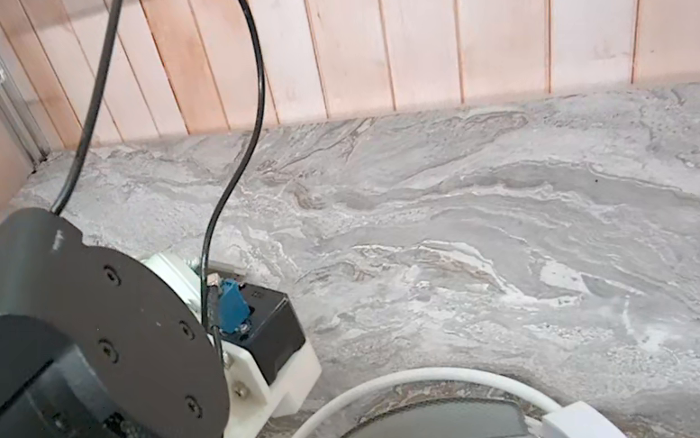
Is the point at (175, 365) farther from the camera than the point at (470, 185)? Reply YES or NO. NO.
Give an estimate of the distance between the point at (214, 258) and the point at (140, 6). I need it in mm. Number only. 346
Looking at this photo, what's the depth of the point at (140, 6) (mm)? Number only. 733
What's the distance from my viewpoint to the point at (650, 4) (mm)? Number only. 608
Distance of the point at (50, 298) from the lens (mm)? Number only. 118
